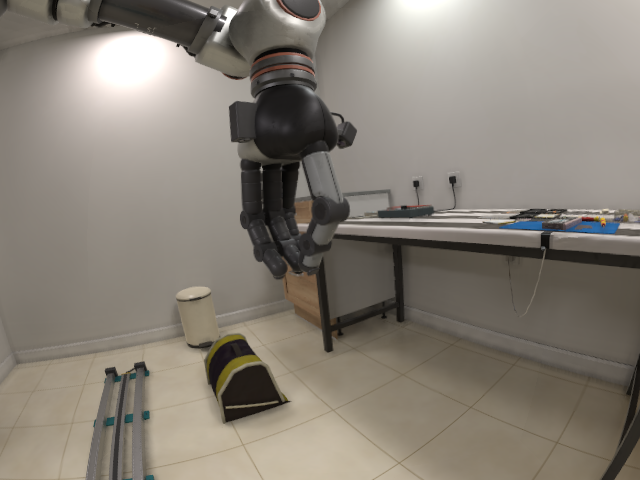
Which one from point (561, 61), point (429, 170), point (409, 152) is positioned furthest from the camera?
point (409, 152)

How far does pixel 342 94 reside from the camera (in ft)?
7.131

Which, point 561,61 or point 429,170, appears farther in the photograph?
point 429,170

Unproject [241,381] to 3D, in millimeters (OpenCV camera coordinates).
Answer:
(-316, 569, 1070)

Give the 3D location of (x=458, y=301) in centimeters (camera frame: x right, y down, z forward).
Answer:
(79.7, 35.4, 155.3)

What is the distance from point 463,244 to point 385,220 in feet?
1.493

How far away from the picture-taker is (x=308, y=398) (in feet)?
3.948

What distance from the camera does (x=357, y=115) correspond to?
2.069 metres

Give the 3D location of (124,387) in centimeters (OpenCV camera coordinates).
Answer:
(-104.9, 79.1, 120.9)

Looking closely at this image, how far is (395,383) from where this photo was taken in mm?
1236

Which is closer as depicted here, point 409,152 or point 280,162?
point 280,162

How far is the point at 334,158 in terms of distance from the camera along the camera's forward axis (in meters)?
2.429

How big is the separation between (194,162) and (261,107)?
6.613 feet

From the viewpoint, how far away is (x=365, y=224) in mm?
1110

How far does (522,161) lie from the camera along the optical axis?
3.611 feet

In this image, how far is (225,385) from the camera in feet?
3.389

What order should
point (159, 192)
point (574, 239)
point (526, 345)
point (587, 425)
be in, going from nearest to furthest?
point (574, 239) → point (587, 425) → point (526, 345) → point (159, 192)

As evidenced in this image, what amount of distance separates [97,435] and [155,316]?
1.150 m

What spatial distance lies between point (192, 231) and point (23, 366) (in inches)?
70.40

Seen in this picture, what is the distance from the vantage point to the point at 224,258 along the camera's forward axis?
2.134 m

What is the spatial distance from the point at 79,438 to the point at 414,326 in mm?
1993

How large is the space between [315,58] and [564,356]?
2.902 m
